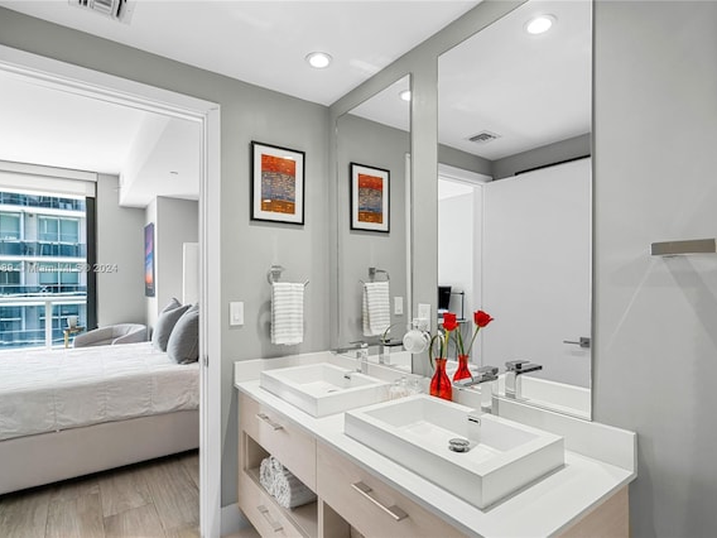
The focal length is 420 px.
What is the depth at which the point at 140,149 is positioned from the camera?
357 cm

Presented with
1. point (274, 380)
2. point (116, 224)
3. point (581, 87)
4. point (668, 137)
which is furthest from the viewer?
point (116, 224)

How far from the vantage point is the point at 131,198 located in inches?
190

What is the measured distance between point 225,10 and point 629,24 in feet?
4.53

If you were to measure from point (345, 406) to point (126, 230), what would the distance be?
4475mm

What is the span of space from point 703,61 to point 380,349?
1598 mm

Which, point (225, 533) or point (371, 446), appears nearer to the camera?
point (371, 446)

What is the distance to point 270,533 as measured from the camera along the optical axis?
183 centimetres

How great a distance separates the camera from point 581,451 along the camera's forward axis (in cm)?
127

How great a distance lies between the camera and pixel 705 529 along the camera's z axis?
3.40ft

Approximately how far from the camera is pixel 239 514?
2.18 m

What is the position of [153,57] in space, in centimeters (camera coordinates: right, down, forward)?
(-94, -97, 193)

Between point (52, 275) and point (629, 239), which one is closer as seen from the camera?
point (629, 239)

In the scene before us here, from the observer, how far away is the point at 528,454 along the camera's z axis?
1.10 m

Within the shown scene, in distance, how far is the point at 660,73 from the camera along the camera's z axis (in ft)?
3.67

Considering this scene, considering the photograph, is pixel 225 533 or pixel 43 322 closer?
pixel 225 533

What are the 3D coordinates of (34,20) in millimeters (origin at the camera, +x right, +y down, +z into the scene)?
(-1271, -974, 1664)

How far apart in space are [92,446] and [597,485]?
2.99m

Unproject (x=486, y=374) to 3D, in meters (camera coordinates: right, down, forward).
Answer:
(0.47, 0.38, 1.53)

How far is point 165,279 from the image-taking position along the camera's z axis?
4.97 metres

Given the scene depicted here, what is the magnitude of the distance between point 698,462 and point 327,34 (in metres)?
1.92

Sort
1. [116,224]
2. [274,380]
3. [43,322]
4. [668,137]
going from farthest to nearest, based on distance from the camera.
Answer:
[116,224], [43,322], [274,380], [668,137]

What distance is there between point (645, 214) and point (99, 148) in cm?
439
